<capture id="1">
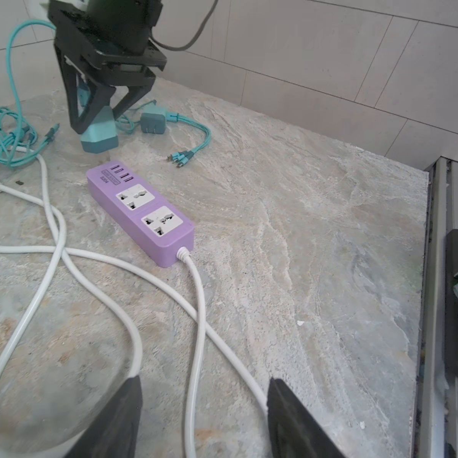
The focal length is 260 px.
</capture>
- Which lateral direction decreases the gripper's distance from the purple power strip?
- left
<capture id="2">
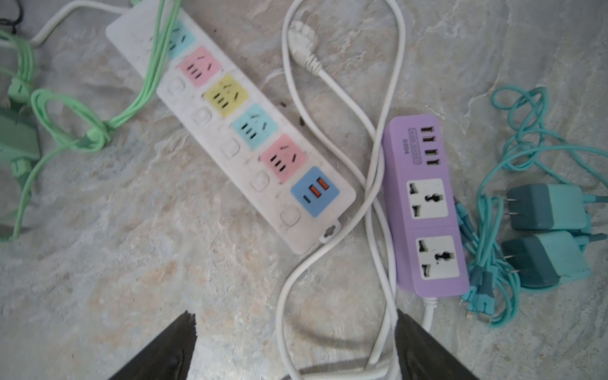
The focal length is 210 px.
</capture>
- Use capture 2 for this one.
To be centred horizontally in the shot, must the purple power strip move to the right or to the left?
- left
